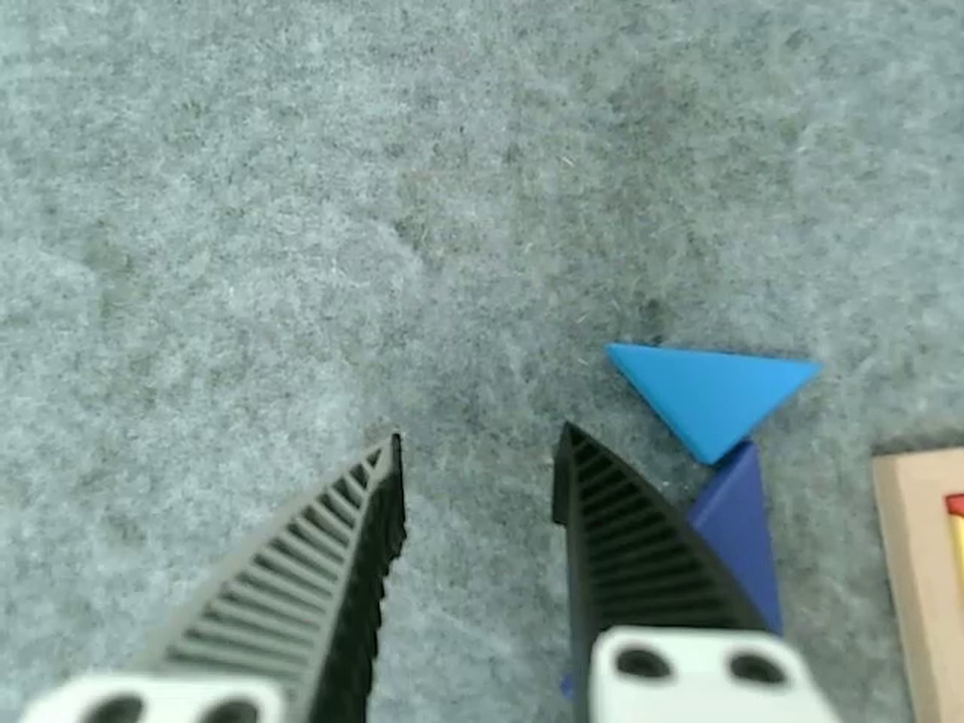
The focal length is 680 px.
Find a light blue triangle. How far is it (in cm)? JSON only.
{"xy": [711, 395], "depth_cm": 15.0}
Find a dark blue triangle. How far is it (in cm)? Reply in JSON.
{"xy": [728, 512], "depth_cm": 14.5}
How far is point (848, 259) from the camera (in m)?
0.166
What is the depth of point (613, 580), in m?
0.092
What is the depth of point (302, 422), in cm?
15.4
